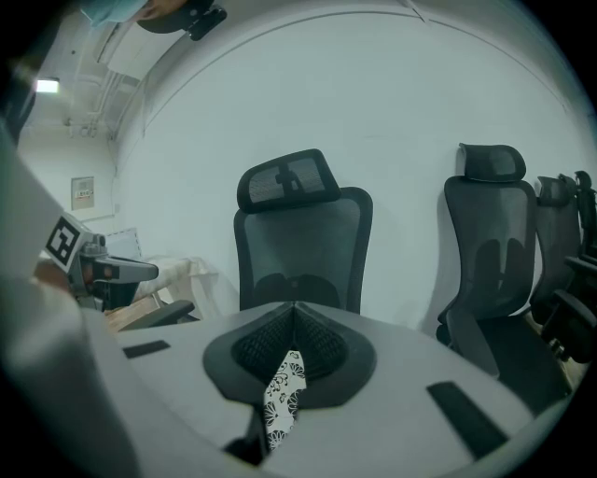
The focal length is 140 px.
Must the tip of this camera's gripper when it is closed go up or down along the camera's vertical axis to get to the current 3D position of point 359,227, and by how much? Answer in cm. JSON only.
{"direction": "up", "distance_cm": 7.8}

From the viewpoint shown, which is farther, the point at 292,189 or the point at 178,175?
the point at 178,175

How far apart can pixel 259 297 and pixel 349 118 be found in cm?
76.0

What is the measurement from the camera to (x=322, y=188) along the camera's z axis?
1.294ft

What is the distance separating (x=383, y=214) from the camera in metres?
0.478

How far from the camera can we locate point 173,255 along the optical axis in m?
0.925

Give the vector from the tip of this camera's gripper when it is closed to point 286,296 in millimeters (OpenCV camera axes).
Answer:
(-30, 151, 346)

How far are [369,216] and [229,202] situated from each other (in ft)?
2.055

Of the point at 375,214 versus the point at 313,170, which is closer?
the point at 313,170

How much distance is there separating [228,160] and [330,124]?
500 millimetres

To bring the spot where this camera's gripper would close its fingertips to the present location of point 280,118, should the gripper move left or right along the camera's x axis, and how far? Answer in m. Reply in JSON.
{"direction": "left", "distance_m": 0.068}

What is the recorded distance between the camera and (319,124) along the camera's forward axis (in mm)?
470

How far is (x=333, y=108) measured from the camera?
43.9cm

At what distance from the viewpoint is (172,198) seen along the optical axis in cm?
80.2

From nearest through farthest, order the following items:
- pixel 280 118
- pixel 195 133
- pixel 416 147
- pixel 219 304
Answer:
pixel 416 147 → pixel 280 118 → pixel 195 133 → pixel 219 304

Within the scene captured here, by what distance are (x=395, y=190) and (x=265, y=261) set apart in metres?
0.548

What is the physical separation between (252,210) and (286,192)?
0.482ft

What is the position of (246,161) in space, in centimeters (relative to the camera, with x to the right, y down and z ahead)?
(-23.5, -33.9, 58.5)

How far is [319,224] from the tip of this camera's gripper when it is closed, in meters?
0.361

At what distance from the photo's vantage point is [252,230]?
537 millimetres

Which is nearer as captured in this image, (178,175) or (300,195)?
(300,195)

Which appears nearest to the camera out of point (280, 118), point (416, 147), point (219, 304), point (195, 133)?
point (416, 147)

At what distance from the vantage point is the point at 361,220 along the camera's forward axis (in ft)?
1.329

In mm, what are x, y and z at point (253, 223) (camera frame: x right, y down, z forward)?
(-175, -48, 539)

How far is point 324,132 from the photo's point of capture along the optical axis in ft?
1.551

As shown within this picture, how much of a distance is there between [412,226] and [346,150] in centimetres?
38.3

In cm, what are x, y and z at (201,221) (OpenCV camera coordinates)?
(-57.6, -8.3, 74.3)
